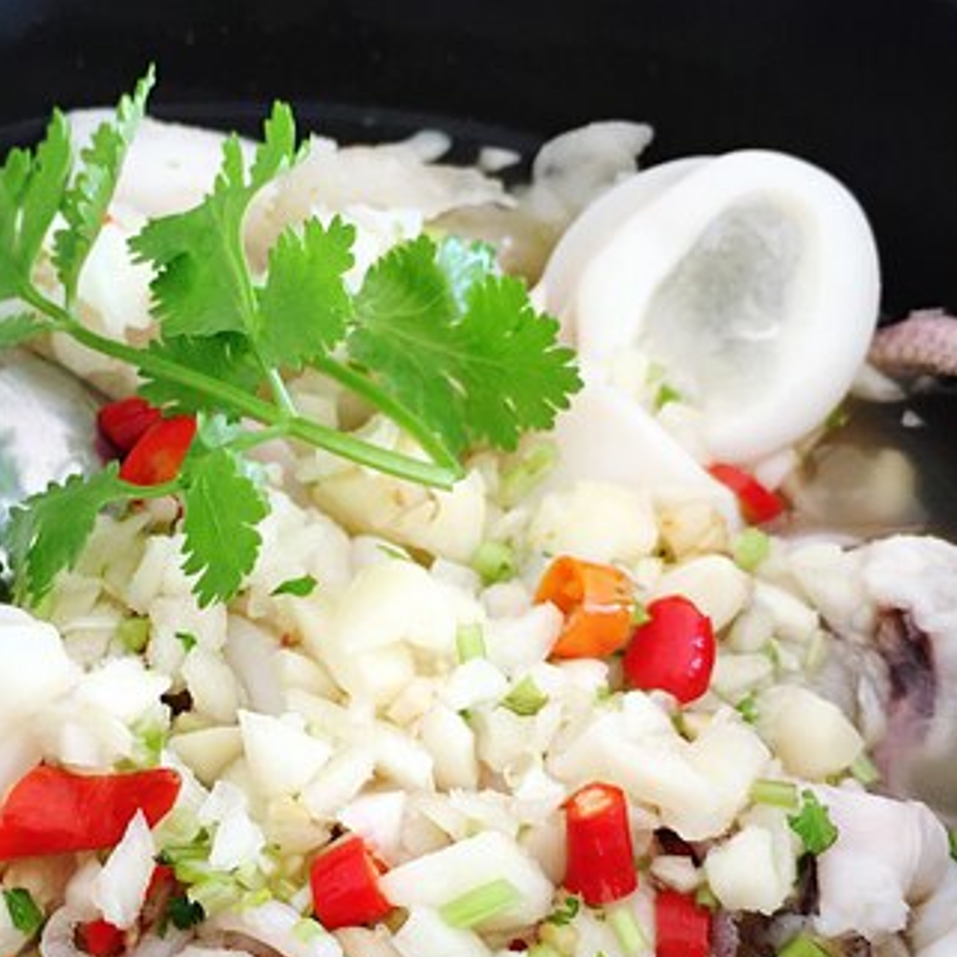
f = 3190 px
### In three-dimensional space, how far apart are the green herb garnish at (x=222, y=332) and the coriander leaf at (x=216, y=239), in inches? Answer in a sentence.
The distance is about 0.4 inches.

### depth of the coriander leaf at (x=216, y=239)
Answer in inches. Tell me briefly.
Estimated at 14.0 inches.

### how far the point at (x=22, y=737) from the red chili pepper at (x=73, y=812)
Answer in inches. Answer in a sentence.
My estimate is 0.4 inches.

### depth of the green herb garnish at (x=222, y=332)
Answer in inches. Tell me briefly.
Roughly 13.9 inches from the viewpoint.

